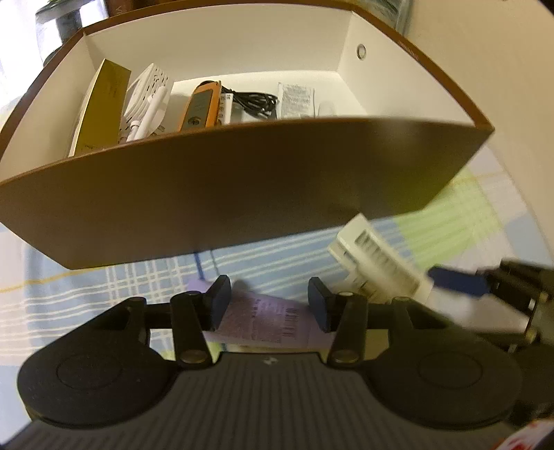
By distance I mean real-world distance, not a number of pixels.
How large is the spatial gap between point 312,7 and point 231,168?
0.274 m

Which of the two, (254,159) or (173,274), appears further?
(173,274)

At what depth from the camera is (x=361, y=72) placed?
0.277m

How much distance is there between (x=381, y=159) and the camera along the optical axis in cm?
13.2

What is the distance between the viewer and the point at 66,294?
15.8cm

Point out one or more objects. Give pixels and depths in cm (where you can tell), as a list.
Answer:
- yellow carton [100,107]: 16.6 cm
- clip [377,266]: 17.1 cm
- purple printed packet [266,322]: 14.9 cm
- printed sachet [296,100]: 27.3 cm
- black cable [254,102]

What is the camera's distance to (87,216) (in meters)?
0.114

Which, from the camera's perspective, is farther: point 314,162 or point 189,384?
point 314,162

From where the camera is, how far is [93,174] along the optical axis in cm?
9.0

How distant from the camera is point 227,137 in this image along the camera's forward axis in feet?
0.313

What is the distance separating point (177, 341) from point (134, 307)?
1.14 inches

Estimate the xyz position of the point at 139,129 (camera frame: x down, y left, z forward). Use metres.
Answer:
(-0.072, 0.104, 0.177)

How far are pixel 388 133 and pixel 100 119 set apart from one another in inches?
8.09

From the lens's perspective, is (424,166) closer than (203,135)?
No

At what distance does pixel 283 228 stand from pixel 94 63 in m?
0.305

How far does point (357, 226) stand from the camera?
185mm

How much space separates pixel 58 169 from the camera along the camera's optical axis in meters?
0.080

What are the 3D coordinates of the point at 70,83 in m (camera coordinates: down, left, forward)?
(-0.140, 0.204, 0.176)
